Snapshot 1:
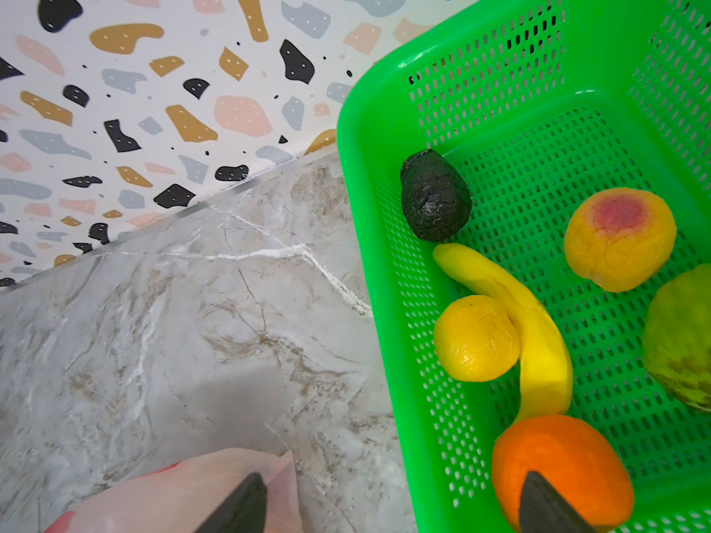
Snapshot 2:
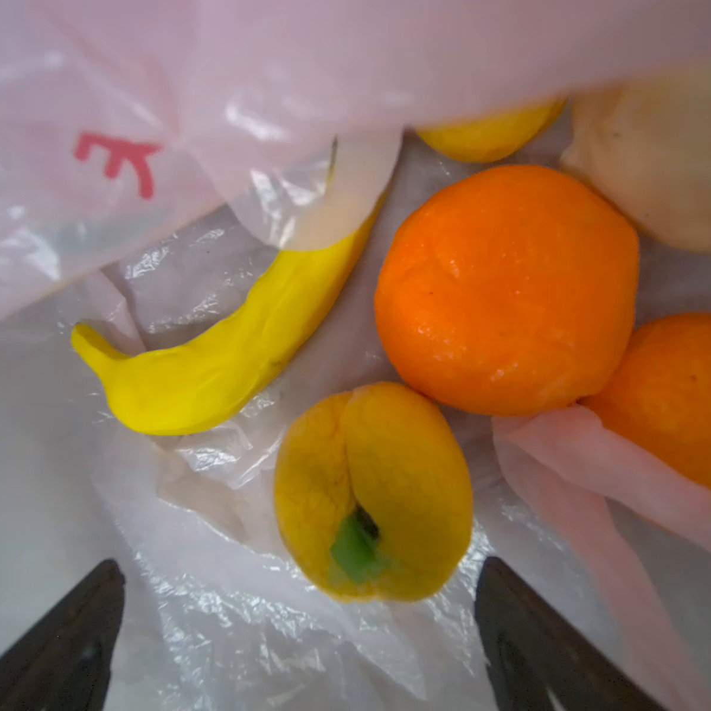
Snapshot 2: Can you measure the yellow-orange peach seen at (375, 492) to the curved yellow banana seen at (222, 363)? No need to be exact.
6 cm

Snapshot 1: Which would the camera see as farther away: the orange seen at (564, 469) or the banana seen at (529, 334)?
the banana

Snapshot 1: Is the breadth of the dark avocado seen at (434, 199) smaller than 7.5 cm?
yes

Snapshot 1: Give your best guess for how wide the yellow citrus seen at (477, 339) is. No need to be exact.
5 cm

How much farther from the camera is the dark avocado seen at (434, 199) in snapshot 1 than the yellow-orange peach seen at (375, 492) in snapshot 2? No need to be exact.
16 cm

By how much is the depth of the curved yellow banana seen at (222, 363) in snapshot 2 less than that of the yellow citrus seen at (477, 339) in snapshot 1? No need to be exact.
7 cm

